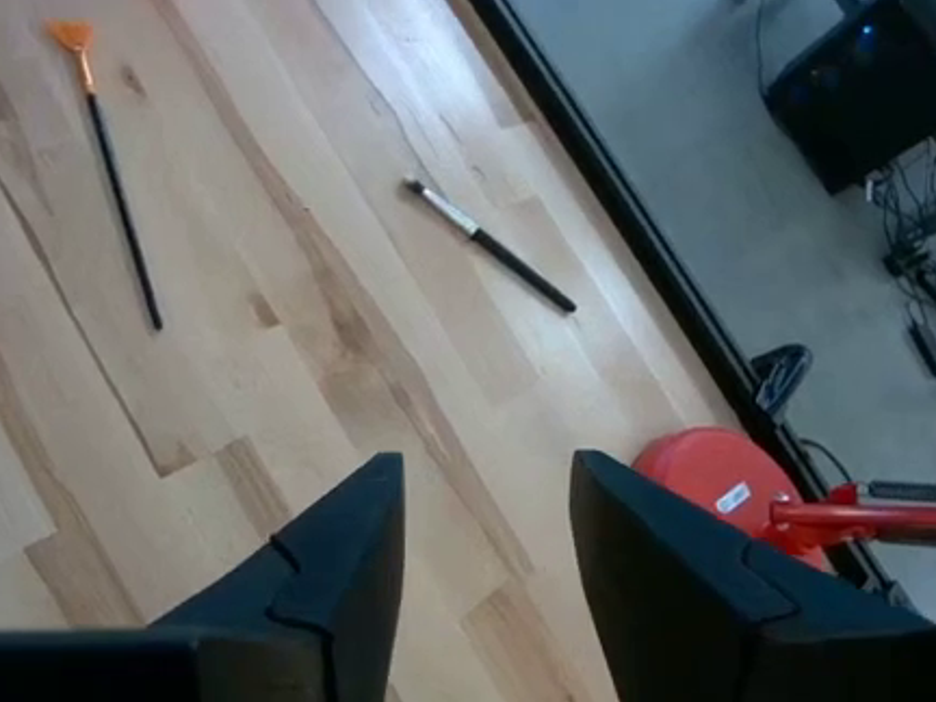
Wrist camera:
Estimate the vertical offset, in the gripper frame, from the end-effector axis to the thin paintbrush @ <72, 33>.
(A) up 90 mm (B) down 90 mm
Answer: A
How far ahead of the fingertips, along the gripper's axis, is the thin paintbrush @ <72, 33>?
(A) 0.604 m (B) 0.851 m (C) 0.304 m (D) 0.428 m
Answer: C
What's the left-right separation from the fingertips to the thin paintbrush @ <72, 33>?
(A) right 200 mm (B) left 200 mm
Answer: B
